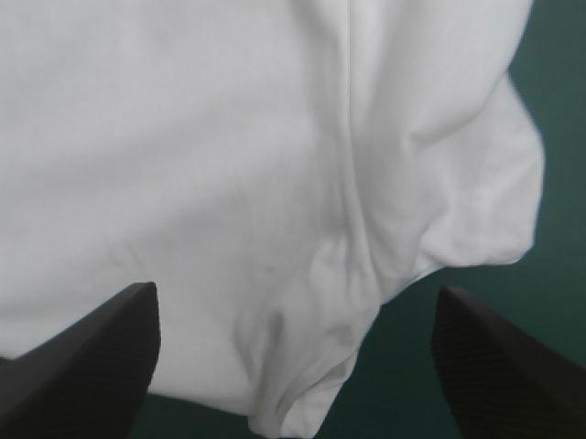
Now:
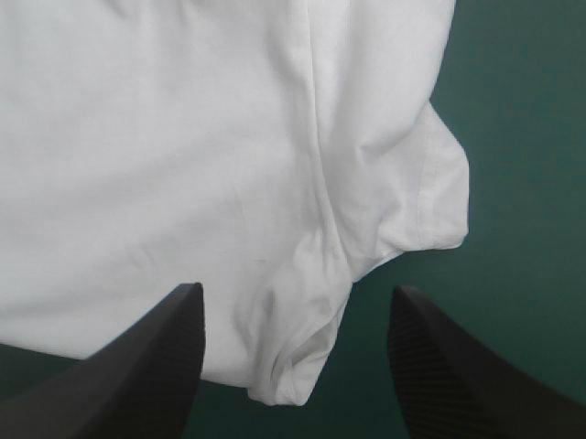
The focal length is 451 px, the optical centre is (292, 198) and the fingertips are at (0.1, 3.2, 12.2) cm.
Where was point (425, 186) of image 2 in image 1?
[484, 184]
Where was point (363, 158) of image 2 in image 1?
[410, 149]
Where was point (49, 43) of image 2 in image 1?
out of view
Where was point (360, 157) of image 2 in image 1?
[407, 148]
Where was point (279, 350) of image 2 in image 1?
[288, 386]
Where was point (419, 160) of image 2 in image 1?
[480, 150]
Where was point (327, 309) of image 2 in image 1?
[348, 338]
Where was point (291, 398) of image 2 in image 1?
[298, 432]
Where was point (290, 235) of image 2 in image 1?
[306, 239]
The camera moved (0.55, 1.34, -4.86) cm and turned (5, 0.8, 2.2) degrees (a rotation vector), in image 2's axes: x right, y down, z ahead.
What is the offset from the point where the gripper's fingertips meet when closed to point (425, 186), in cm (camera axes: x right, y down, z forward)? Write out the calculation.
Match in image 1: (484, 184)
Lens distortion: small
With the camera's turn undone = (484, 184) rotated by (-5, -0.8, -2.2) degrees = (477, 216)
Disparity in x = 477 − 425 = 52 px
Pixels from centre = 477 − 292 = 185 px
Depth = (focal length × move right − pixels from centre × move ahead) ÷ disparity = (451 × 0.55 − 185 × (-4.86)) ÷ 52 = (248.05 − (-899.1)) ÷ 52 = 1147.15 ÷ 52 = 22.1 cm
Right of the camera = (x − centre x) × depth ÷ focal length = (425 − 292) × 22.1 ÷ 451 = 6.5 cm
Down from the camera = (y − centre y) × depth ÷ focal length = (186 − 198) × 22.1 ÷ 451 = -0.6 cm
From the fingertips = (right, down, depth) − fingertips = (6.5, -0.6, 22.1) − (0.1, 3.2, 12.2) = (6.4, -3.8, 9.9) cm
If I closed now, would that point be between the fingertips? no
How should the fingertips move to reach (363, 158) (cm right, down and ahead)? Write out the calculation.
Match in image 1: (410, 149)
Lens distortion: small
With the camera's turn undone = (410, 149) rotated by (-5, -0.8, -2.2) degrees = (401, 184)
Disparity in x = 401 − 363 = 38 px
Pixels from centre = 401 − 292 = 109 px
Depth = (focal length × move right − pixels from centre × move ahead) ÷ disparity = (451 × 0.55 − 109 × (-4.86)) ÷ 38 = (248.05 − (-529.74)) ÷ 38 = 777.79 ÷ 38 = 20.5 cm
Right of the camera = (x − centre x) × depth ÷ focal length = (363 − 292) × 20.5 ÷ 451 = 3.2 cm
Down from the camera = (y − centre y) × depth ÷ focal length = (158 − 198) × 20.5 ÷ 451 = -1.8 cm
From the fingertips = (right, down, depth) − fingertips = (3.2, -1.8, 20.5) − (0.1, 3.2, 12.2) = (3.1, -5.0, 8.3) cm
If I closed now, would that point be between the fingertips? no
